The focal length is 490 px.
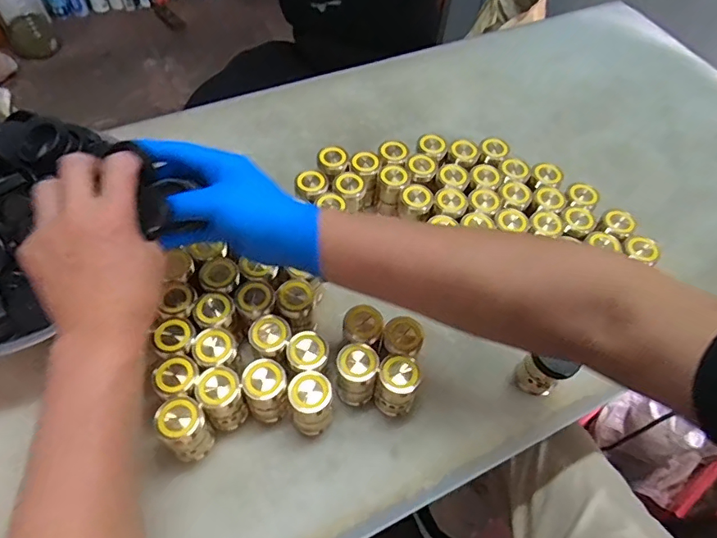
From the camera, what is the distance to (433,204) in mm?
561

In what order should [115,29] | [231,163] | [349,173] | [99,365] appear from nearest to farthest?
1. [99,365]
2. [231,163]
3. [349,173]
4. [115,29]

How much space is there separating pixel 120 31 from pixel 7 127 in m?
1.747

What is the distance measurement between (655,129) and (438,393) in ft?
1.718

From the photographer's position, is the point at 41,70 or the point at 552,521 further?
the point at 41,70

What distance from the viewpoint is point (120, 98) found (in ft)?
5.779

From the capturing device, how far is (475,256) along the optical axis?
0.353 m

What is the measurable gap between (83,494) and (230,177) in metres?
0.243

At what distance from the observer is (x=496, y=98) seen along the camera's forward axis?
761 millimetres

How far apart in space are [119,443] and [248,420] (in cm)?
18.0

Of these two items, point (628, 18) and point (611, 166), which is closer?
point (611, 166)

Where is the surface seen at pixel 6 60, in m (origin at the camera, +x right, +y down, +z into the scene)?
(-1.344, -0.797, 1.882)

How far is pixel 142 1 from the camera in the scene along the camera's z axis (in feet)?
7.225

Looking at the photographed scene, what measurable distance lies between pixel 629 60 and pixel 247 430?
0.812 metres

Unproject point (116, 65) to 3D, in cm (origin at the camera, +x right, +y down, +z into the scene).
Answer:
(-87.3, -73.5, 177.7)

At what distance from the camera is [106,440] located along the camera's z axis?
0.299 meters

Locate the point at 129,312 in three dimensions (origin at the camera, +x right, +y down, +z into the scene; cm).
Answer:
(-16.2, 3.1, 34.9)

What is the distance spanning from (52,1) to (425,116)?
2.165m

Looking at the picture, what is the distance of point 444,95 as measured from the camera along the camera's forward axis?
0.741 m

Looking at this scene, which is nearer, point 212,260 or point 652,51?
point 212,260

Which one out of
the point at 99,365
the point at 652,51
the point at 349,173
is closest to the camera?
the point at 99,365

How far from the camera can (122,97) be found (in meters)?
1.761

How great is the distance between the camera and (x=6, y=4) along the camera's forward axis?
6.032ft
